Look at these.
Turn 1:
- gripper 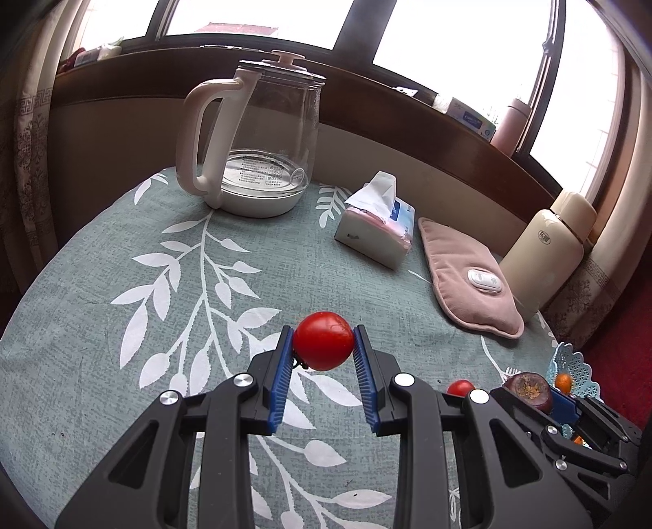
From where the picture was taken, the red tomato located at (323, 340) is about 10.8 cm away.
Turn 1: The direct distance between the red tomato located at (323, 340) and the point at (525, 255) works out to 40.0 cm.
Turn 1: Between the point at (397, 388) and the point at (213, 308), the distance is 15.7 cm.
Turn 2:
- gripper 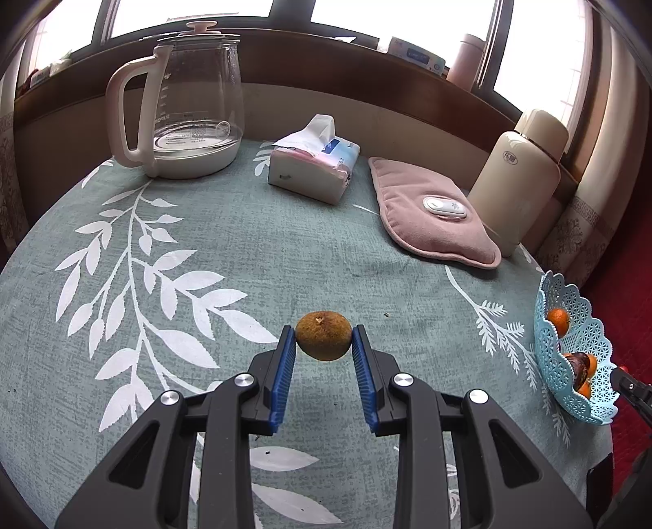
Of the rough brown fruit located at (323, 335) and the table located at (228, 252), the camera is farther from the table.
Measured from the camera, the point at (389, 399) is 7.3 cm away.
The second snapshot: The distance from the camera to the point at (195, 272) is 17.3 cm.
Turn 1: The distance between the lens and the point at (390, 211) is 31.2 cm.
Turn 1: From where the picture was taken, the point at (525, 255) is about 31.7 cm away.
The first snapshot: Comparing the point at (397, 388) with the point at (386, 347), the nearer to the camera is the point at (397, 388).
